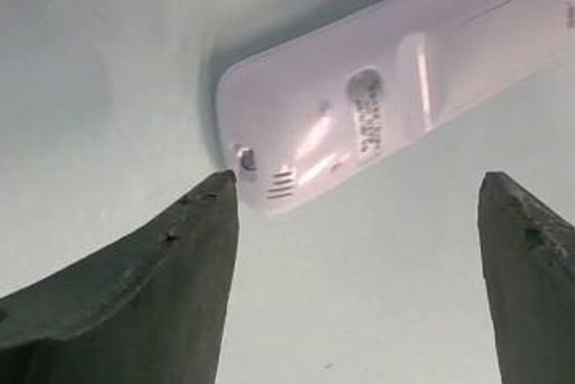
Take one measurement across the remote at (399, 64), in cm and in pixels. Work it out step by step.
Actual span ≈ 4.2 cm
Edges: (375, 5), (428, 132)
Span in pixels = √((428 - 375)² + (132 - 5)²) = 138 px
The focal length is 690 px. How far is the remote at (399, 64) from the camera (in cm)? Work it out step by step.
Distance from the camera = focal length × actual span / span in pixels = 690 × 4.2 / 138 = 21.0 cm
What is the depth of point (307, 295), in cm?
22.7
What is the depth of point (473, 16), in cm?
21.1
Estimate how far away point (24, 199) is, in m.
0.156
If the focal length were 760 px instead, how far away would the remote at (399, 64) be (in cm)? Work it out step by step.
Distance from the camera = focal length × actual span / span in pixels = 760 × 4.2 / 138 = 23.1 cm
